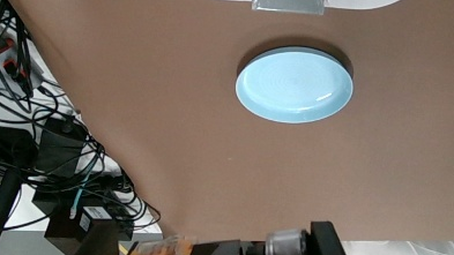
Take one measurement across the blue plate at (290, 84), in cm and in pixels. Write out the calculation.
Physical span ≈ 18.0 cm
Opposite edges: (236, 85), (351, 85)
Apparent span = 351 - 236 = 115 px
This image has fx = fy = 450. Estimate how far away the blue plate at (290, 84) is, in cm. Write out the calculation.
Distance = focal length × physical span / apparent span = 450 × 18.0 / 115 = 70.4 cm
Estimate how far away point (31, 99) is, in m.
0.816
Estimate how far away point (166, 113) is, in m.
0.808
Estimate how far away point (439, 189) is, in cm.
97.1
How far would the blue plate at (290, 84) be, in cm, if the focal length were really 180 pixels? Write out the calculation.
Distance = focal length × physical span / apparent span = 180 × 18.0 / 115 = 28.2 cm
